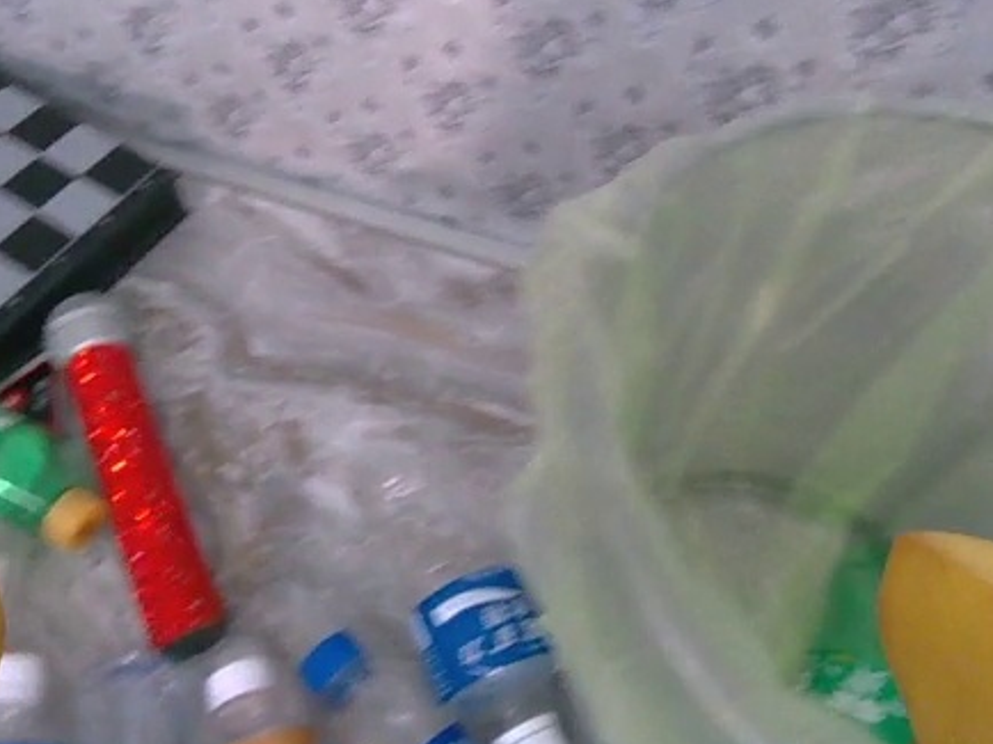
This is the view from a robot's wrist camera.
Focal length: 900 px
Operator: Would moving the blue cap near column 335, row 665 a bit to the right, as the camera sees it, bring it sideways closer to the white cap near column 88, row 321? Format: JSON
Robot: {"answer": "no"}
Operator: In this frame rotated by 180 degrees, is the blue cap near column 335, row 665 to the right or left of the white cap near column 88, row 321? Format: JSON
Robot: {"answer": "left"}
